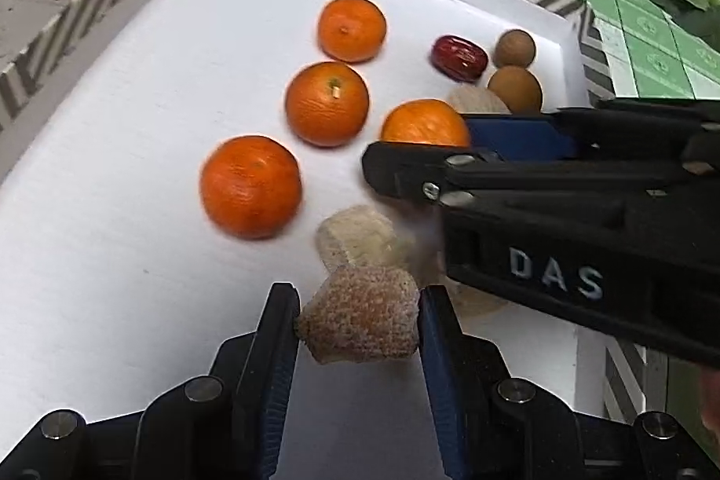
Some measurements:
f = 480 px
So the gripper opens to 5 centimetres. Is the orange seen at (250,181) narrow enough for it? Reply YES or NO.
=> YES
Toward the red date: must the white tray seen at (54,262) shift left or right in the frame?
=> right
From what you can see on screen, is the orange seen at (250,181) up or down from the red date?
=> down
